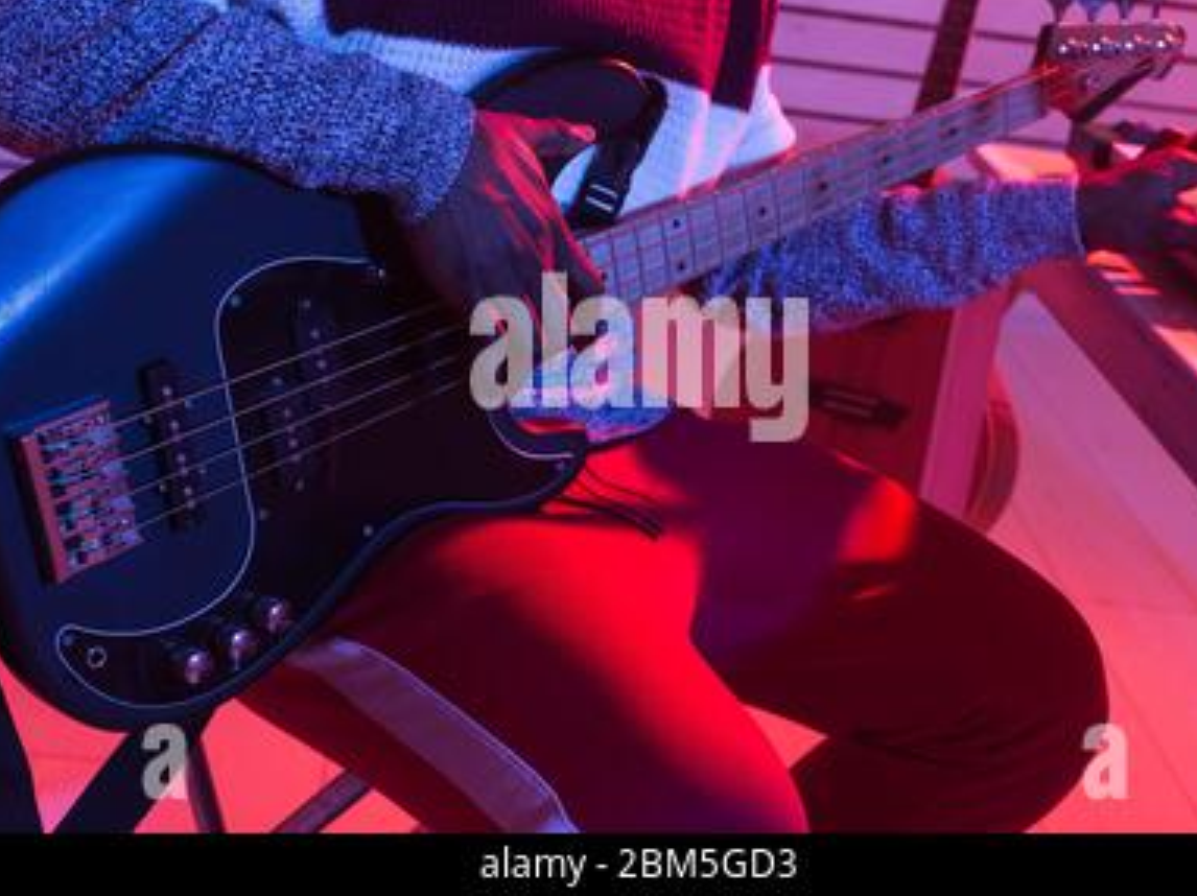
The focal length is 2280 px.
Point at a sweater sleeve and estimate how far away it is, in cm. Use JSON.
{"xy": [900, 242], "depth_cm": 179.3}
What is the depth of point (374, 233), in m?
1.423
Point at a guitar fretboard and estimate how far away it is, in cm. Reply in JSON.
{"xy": [800, 192], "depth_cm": 172.1}
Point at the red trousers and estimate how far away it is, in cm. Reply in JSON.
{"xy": [694, 646], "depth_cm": 156.5}
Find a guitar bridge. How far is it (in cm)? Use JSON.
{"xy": [79, 490], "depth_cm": 129.6}
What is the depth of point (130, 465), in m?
1.325
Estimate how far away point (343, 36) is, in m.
1.453
